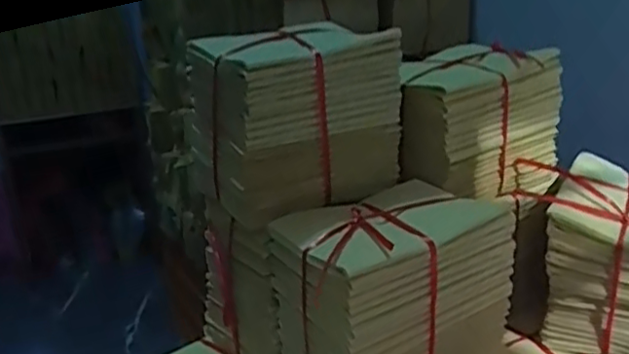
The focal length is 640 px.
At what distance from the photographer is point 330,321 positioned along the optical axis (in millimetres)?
471

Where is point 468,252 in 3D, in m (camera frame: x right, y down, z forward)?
(0.117, 0.057, 0.485)

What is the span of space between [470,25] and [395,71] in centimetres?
100.2

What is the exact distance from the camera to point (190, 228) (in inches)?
70.10

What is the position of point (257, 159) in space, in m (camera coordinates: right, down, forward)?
(-0.046, -0.014, 0.521)

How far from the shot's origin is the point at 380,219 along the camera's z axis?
1.663 feet

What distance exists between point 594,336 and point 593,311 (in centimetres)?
2.8

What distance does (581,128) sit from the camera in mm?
845

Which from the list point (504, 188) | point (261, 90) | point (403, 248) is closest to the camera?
point (403, 248)

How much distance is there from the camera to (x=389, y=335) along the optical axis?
0.468 metres

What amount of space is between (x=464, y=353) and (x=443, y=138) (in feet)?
0.600

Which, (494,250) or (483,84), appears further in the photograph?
(483,84)

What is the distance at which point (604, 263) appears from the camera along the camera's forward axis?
0.558 m

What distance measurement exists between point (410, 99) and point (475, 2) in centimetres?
96.7

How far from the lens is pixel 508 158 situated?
61.5cm

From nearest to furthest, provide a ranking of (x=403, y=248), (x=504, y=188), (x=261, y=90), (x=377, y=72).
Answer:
(x=403, y=248)
(x=261, y=90)
(x=377, y=72)
(x=504, y=188)

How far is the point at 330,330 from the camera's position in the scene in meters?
0.474

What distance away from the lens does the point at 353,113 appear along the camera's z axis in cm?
54.7

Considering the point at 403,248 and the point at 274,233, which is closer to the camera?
the point at 403,248

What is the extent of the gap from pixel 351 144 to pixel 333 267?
15.1 cm

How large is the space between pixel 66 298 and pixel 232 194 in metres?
2.110

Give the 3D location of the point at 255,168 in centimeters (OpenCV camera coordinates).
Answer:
(-4.8, -0.7, 52.6)

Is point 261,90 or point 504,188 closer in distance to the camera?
point 261,90
